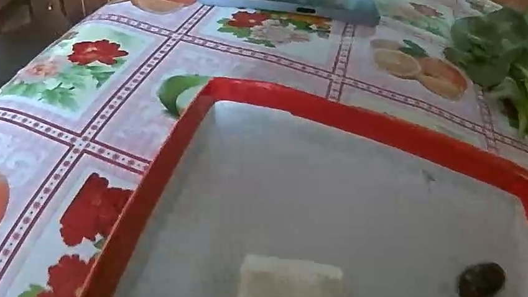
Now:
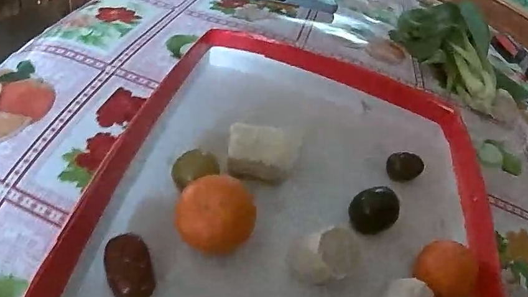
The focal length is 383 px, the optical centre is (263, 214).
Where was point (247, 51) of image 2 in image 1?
[265, 106]
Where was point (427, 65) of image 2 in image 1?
[495, 99]
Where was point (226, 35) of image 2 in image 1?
[235, 84]
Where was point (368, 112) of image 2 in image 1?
[431, 184]
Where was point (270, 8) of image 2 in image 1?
[296, 24]
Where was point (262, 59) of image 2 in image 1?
[287, 117]
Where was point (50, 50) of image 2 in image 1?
[7, 116]
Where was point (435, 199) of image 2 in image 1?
out of view
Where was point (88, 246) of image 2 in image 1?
out of view
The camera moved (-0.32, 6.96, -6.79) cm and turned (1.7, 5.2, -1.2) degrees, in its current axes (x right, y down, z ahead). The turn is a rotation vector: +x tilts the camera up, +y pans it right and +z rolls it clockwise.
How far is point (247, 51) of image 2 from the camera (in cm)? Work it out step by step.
Match in image 1: (265, 106)
Lens distortion: too large to triangulate
Depth by eye ~ 26.3 cm
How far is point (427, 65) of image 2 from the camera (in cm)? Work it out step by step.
Match in image 1: (495, 99)
Lens distortion: too large to triangulate
Depth by eye ~ 36.0 cm
